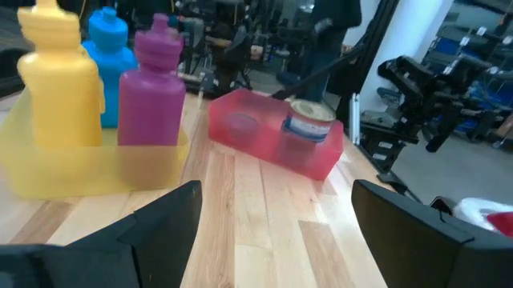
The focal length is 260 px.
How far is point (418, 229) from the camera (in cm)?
7.0
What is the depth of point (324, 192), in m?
0.438
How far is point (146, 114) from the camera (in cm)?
28.6
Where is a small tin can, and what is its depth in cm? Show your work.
Pixel: (310, 117)
Edges: (289, 111), (329, 128)
Apparent size = sqrt((329 - 289)**2 + (128 - 111)**2) = 43 px
Real size ~ 7.4 cm
Depth = focal length * real size / apparent size = 260 * 7.4 / 43 = 44.7 cm
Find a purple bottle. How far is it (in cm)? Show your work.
Pixel: (152, 87)
Edges: (150, 145), (155, 15)
Apparent size = sqrt((155 - 150)**2 + (145 - 15)**2) = 130 px
Real size ~ 14.2 cm
Depth = focal length * real size / apparent size = 260 * 14.2 / 130 = 28.4 cm
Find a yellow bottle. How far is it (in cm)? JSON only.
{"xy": [58, 69], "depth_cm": 25.2}
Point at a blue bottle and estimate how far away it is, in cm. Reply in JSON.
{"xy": [113, 56], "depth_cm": 37.0}
